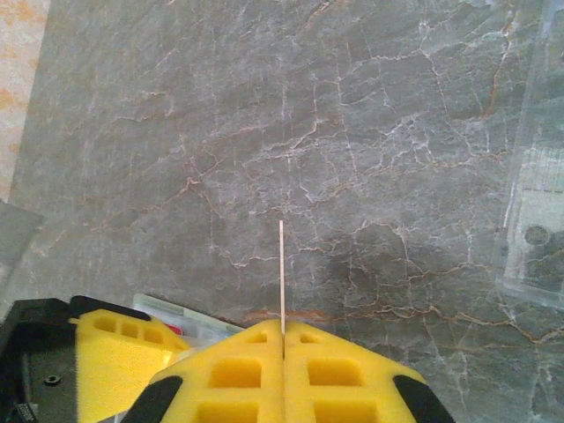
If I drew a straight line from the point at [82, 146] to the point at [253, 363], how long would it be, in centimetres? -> 38.0 centimetres
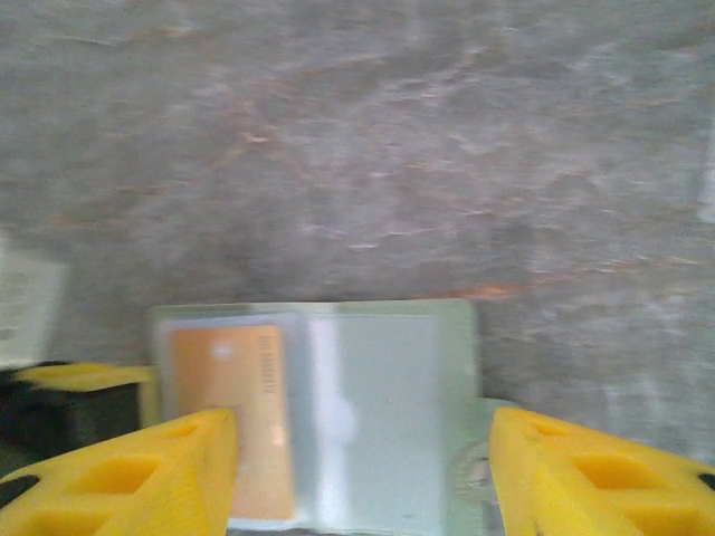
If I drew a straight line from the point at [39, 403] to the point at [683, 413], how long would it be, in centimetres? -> 23.3 centimetres
